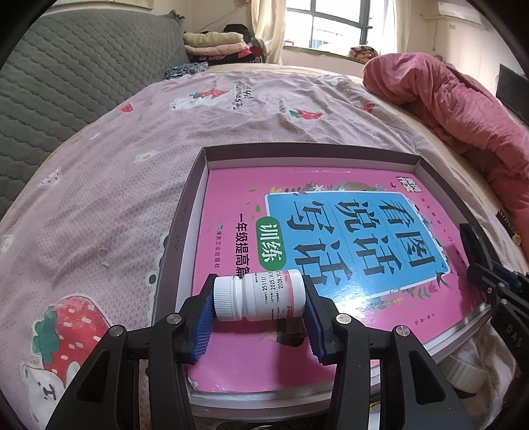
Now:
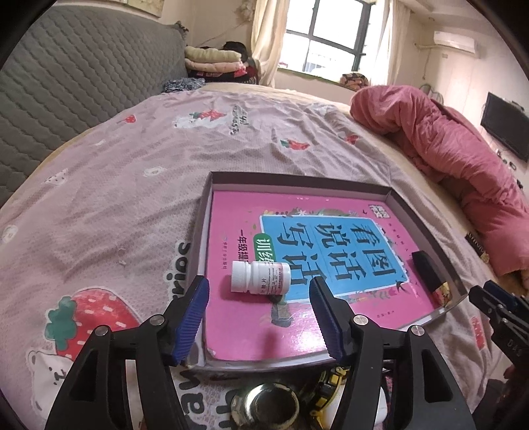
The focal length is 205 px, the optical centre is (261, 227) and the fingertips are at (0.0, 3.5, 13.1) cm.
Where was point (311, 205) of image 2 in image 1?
[329, 179]
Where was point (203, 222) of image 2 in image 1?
[192, 208]
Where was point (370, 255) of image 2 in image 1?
[405, 239]
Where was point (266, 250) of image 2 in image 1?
[272, 239]
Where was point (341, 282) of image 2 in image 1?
[371, 279]
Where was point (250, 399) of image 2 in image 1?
out of view
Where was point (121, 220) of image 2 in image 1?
[105, 215]
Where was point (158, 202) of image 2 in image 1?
[145, 190]
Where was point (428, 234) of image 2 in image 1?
[466, 211]
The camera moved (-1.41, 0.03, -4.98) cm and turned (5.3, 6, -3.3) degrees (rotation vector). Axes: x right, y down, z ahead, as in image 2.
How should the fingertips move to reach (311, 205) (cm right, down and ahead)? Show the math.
Match in image 1: (329, 179)
Lens distortion: small
Without the rotation = (329, 179) rotated by (-5.3, -6, 3.3) degrees = (307, 203)
Parallax in x = 307 − 311 = -4 px, too small to triangulate
Depth ≈ 27.6 cm
Right of the camera ≈ 6.9 cm
Down from the camera ≈ -3.0 cm
Offset = (right, down, depth) − fingertips = (6.9, -3.0, 27.6) − (0.0, 3.5, 13.1) = (6.9, -6.5, 14.5) cm
Would the fingertips close on that exact spot? no
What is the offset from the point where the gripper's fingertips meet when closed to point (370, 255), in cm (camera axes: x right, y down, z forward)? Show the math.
Match in image 1: (405, 239)
Lens distortion: too large to triangulate
Depth ≈ 21.8 cm
Right of the camera ≈ 13.1 cm
Down from the camera ≈ 3.4 cm
Offset = (right, down, depth) − fingertips = (13.1, 3.4, 21.8) − (0.0, 3.5, 13.1) = (13.1, -0.1, 8.7) cm
Would the fingertips close on that exact spot? no
